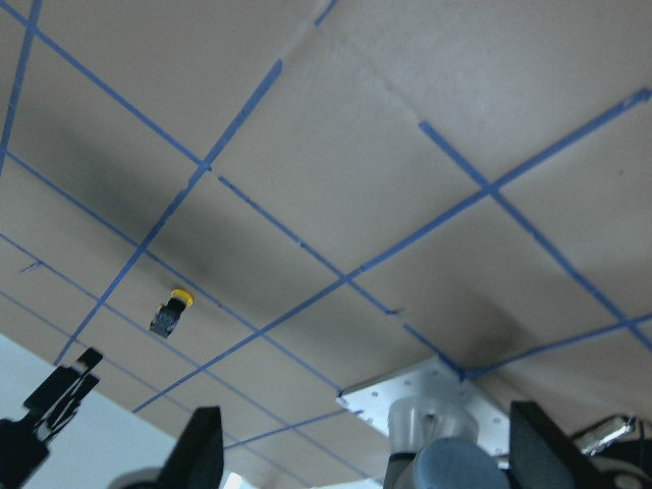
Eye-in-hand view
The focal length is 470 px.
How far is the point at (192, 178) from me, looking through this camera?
Around 24.0 inches.

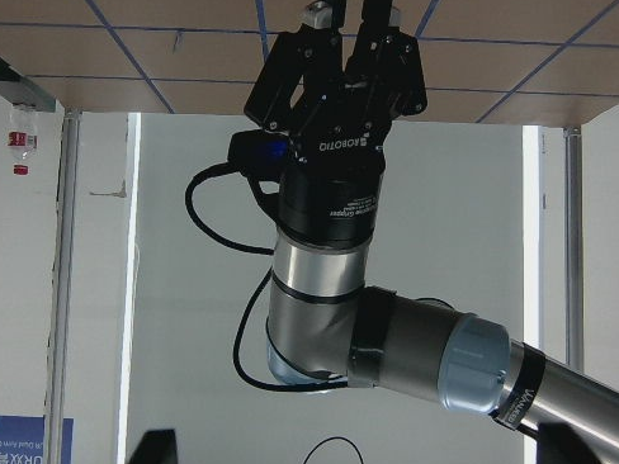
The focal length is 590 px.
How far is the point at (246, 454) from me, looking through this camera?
Around 98.1 inches.

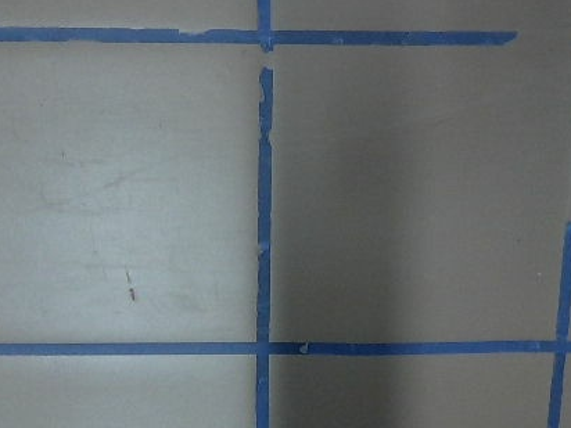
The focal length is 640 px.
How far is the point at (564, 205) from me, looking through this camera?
Around 20.0 inches.

